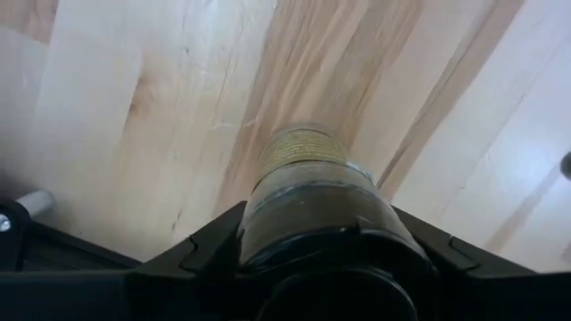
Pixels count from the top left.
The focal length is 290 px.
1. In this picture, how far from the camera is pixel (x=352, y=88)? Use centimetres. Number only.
14.2
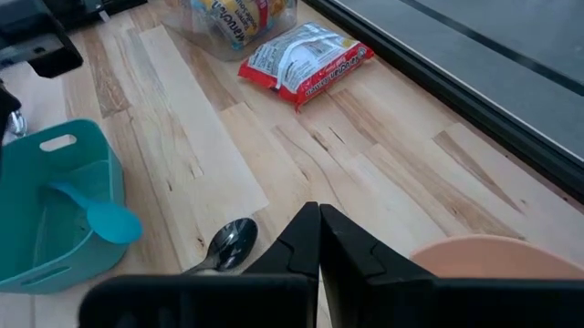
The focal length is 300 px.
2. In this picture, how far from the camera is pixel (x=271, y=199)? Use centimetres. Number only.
28.9
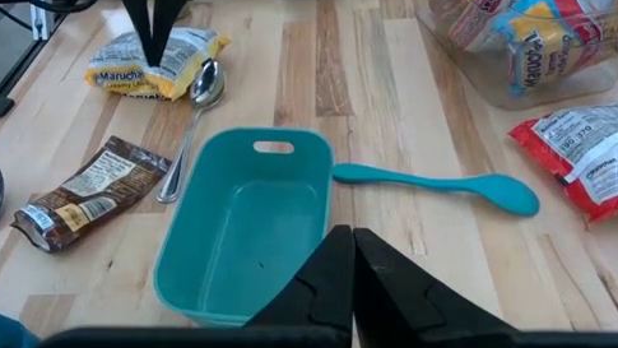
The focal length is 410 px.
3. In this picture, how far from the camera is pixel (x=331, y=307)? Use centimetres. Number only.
6.4
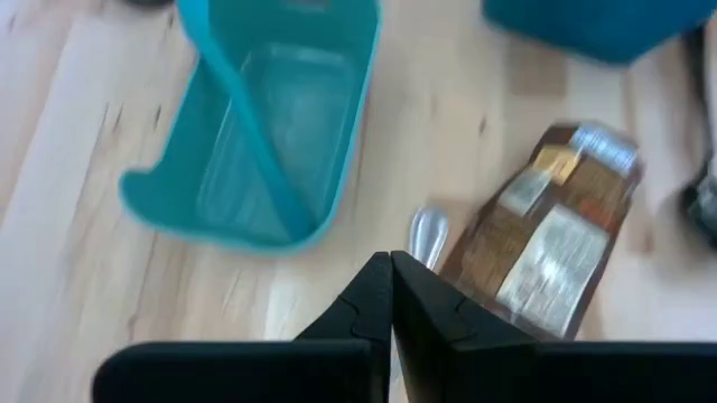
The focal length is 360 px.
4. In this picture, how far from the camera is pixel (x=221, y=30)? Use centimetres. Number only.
21.8
